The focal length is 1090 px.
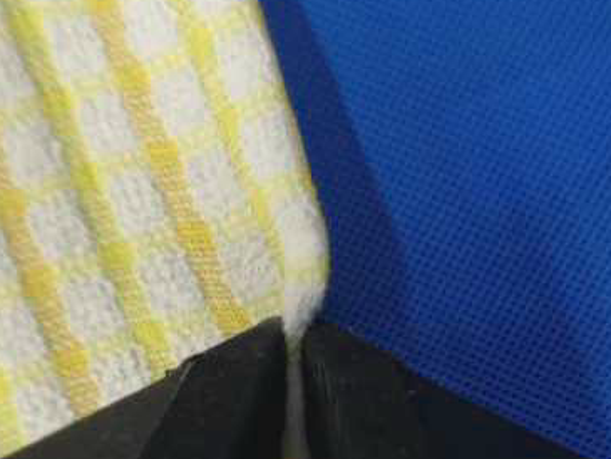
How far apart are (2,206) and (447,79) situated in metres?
0.073

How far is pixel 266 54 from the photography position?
181mm

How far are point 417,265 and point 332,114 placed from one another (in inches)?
1.10

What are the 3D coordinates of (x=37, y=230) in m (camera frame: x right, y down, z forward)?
(-0.042, 0.000, 0.170)

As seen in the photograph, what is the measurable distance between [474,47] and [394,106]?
16 mm

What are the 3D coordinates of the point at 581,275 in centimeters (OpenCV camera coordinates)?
(4.4, 0.7, 17.2)

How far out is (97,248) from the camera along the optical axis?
0.558 feet

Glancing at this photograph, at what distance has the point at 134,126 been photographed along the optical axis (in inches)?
7.20

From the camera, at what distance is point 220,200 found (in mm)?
180

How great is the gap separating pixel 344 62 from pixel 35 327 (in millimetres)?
64

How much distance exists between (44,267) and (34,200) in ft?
0.035

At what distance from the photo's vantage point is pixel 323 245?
176 millimetres

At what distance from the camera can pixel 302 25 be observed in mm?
178

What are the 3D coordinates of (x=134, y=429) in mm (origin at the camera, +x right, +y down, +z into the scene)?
(-16, 19, 102)

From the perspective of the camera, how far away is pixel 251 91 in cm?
18.0

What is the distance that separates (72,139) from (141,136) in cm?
1.4

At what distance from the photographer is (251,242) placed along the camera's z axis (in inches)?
7.04

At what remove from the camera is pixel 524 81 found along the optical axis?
175 millimetres
